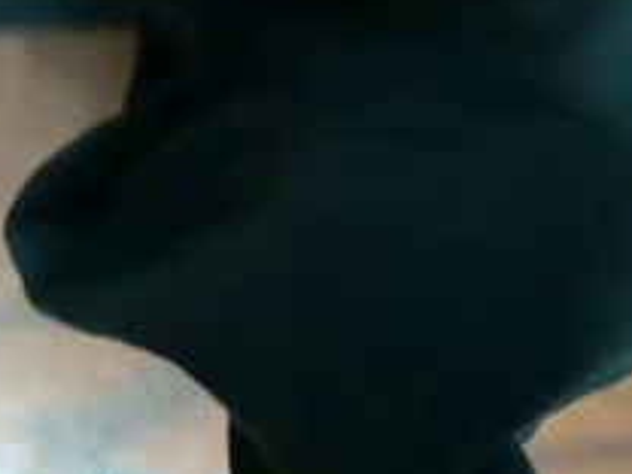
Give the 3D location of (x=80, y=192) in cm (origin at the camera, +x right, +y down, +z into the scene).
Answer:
(-6.5, -1.2, 27.6)

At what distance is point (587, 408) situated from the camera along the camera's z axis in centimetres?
32.1

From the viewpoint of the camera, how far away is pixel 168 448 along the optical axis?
29.2cm

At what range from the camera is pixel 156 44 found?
28.5 cm

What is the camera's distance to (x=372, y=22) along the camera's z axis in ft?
0.951

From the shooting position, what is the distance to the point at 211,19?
0.286m

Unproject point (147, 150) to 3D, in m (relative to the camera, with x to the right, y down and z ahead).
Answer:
(-0.047, -0.024, 0.277)

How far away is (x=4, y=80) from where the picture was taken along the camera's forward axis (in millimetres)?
283

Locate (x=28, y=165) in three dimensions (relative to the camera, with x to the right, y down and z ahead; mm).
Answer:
(-82, -21, 284)

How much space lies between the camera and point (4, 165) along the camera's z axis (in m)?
0.283

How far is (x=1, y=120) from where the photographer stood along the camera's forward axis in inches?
11.12

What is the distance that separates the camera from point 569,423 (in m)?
0.320
